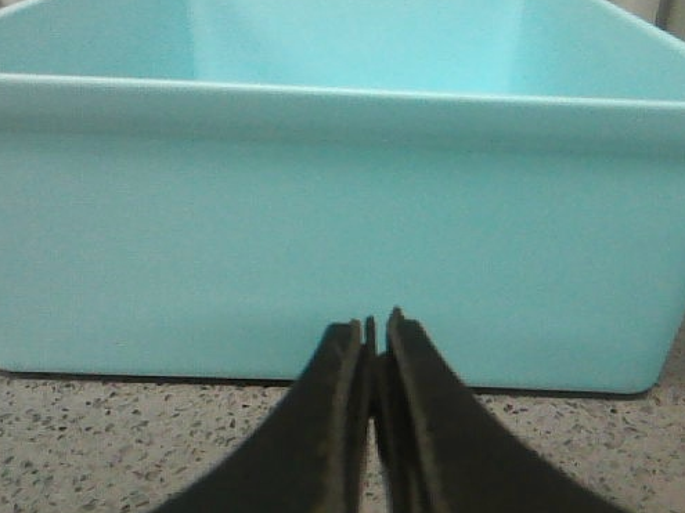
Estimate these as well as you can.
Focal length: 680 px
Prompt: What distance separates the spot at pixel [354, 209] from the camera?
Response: 7.3 in

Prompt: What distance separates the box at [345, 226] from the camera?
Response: 7.5 in

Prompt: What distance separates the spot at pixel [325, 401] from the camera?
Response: 3.6 in

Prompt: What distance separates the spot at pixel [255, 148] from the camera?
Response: 7.0 in

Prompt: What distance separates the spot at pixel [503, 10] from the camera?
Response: 17.4 in

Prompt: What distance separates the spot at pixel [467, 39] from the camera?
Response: 17.9 in

